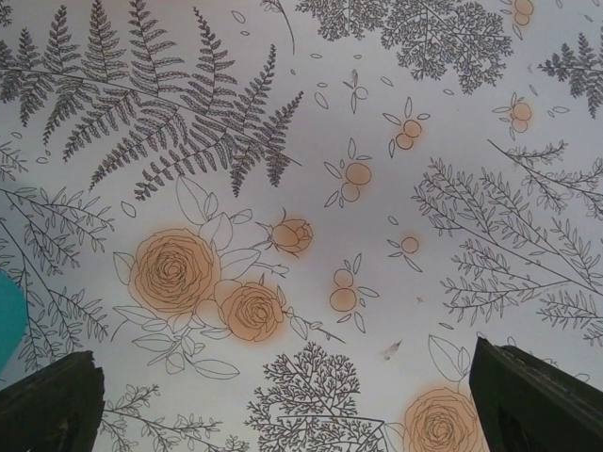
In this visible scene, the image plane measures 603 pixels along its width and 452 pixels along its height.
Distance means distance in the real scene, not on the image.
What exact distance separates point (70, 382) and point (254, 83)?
15.9 centimetres

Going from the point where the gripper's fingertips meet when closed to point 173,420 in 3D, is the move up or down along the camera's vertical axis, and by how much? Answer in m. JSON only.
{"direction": "down", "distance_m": 0.052}

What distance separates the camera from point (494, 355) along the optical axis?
0.308 ft

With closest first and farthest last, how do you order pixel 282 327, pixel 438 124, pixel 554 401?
pixel 554 401
pixel 282 327
pixel 438 124

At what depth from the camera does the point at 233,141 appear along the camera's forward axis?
19.5 centimetres

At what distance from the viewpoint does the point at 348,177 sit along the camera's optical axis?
0.20 m

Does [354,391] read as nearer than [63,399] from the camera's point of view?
No

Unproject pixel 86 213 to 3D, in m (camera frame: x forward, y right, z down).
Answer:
(0.183, -0.100, -0.006)

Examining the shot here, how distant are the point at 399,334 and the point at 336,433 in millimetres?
54

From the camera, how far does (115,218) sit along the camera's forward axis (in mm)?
184

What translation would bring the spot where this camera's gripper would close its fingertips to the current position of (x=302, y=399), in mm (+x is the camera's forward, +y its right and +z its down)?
(90, 2, 45)

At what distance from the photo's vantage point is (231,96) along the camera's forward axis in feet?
0.65

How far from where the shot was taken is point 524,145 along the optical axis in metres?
0.21

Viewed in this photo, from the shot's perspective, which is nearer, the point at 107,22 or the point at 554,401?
the point at 554,401

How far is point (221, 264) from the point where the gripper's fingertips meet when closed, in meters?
0.10

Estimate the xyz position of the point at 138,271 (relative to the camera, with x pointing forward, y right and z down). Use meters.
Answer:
(0.182, -0.075, 0.021)

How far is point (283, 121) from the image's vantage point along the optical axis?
199mm

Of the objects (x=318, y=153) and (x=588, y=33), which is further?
(x=588, y=33)

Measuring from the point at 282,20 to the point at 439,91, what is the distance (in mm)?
89

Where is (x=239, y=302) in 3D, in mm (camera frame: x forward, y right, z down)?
(187, -29, 36)

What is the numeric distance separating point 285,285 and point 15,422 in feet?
0.43

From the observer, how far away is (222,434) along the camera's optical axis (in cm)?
17.9

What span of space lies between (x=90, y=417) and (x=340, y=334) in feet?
0.40

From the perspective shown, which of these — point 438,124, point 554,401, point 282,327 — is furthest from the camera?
point 438,124

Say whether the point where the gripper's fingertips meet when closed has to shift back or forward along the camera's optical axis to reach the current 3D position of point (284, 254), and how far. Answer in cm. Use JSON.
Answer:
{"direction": "forward", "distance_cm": 9.7}

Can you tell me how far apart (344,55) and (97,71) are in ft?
0.40

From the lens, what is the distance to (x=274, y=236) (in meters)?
0.19
